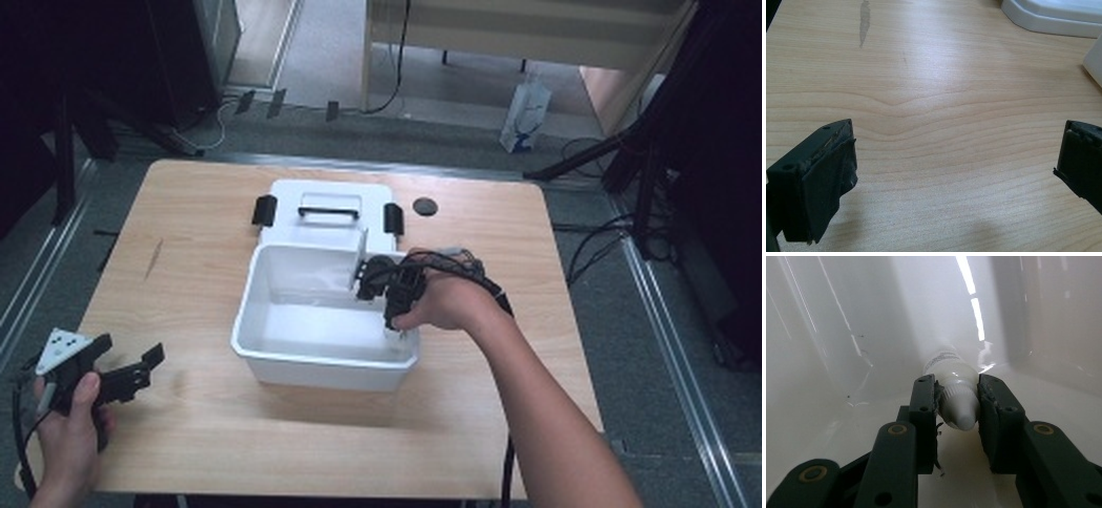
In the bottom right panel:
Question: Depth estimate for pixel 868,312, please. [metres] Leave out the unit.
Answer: 0.159

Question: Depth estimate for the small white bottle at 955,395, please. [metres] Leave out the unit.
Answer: 0.097

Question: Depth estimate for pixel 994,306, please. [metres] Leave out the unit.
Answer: 0.165

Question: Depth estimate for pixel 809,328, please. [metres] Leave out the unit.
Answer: 0.162

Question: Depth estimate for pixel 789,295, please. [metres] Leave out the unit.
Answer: 0.155

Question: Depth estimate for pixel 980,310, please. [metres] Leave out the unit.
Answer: 0.166

